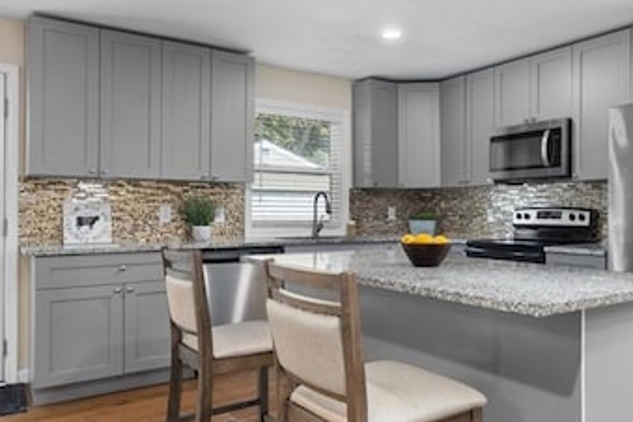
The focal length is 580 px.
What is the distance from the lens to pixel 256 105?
17.2 feet

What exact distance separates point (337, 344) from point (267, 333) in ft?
3.62

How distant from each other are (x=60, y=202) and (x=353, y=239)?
2.22 m

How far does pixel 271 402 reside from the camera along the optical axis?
10.5 ft

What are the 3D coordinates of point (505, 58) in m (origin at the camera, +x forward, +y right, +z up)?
(4.71, 1.60, 1.29)

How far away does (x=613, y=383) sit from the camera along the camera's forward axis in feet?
5.37

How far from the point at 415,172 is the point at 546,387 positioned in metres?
3.97

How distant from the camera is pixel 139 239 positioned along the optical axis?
4665 millimetres

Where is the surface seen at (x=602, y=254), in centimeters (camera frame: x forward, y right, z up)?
(346, 182, -28)

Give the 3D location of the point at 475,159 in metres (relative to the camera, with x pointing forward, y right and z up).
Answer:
(5.10, 1.45, 0.47)

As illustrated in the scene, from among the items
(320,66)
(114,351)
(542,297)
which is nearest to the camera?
(542,297)

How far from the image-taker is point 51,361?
3.87m

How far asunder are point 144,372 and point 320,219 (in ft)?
6.87

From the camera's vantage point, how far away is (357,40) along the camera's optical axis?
4340mm

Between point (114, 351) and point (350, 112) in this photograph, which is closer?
point (114, 351)

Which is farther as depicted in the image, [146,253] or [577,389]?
[146,253]

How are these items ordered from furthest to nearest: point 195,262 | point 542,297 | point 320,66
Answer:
point 320,66, point 195,262, point 542,297

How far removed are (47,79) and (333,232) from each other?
2.67 meters

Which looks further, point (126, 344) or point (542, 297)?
point (126, 344)

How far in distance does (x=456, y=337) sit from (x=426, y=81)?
159 inches

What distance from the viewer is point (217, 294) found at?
425 cm

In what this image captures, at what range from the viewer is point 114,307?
405 centimetres

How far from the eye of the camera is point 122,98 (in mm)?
4341
